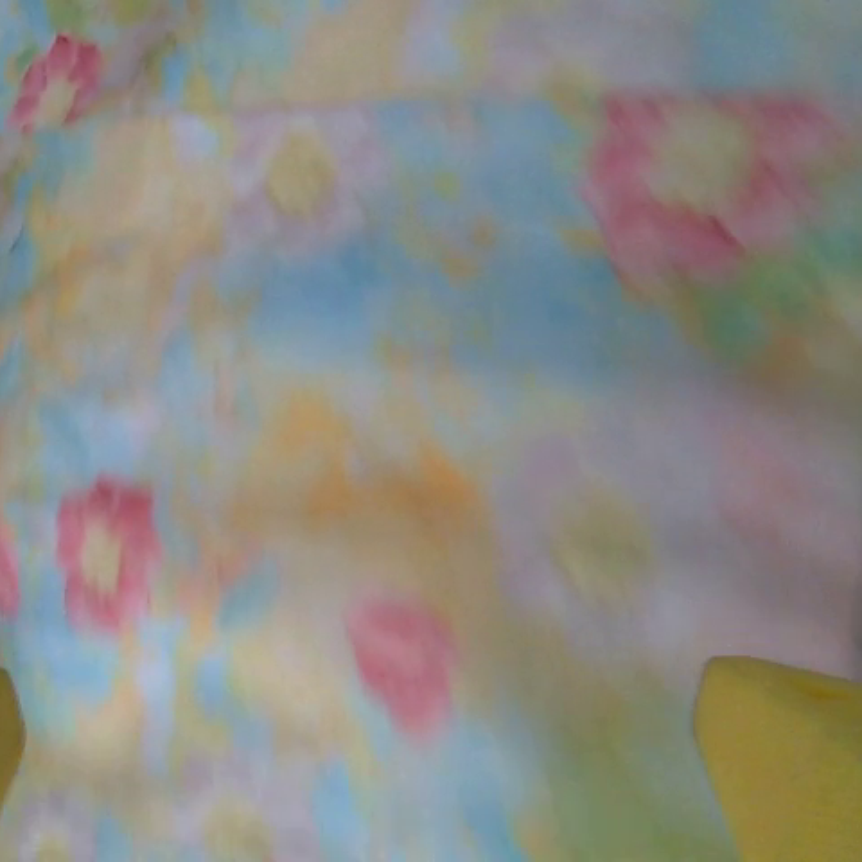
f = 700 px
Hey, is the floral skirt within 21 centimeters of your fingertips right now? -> yes
